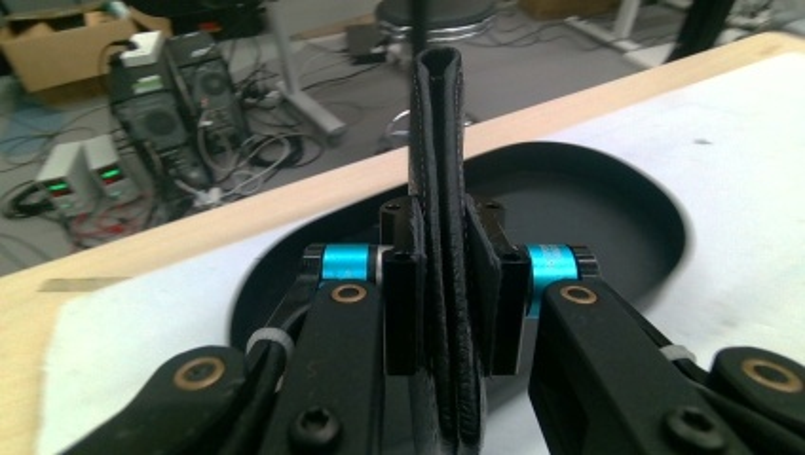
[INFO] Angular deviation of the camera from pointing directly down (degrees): 45
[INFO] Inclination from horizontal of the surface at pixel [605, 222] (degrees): 2
